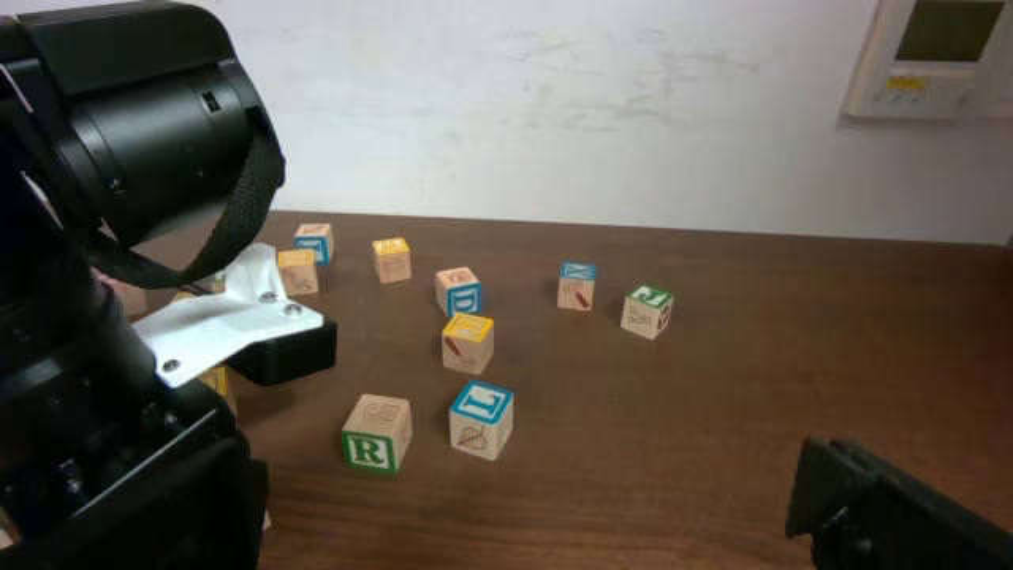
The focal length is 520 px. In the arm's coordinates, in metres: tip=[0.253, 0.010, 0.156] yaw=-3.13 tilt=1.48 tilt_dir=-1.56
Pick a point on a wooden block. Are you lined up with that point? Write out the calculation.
Wooden block: pixel (483, 406)
Going straight down, the gripper lands: below the picture
Offset right in the picture ≈ -0.011 m
Offset up in the picture ≈ 0.163 m
Picture right, in the arm's axes = (cos(yaw), sin(yaw)) = (cos(-3.13), sin(-3.13)) = (-1.000, -0.012)
Picture up, in the arm's axes = (-sin(yaw), cos(yaw)) = (0.012, -1.000)
Move = offset right · picture right + offset up · picture up = -0.011 · (-1.000, -0.012) + 0.163 · (0.012, -1.000) = (0.013, -0.163) m
Target = tip + move = (0.253, 0.010) + (0.013, -0.163) = (0.266, -0.153) m
Distance to move = √(0.013² + (-0.163)²) = 0.164 m
Lined up (within 0.02 m)? 0.164 ≥ 0.02, so no
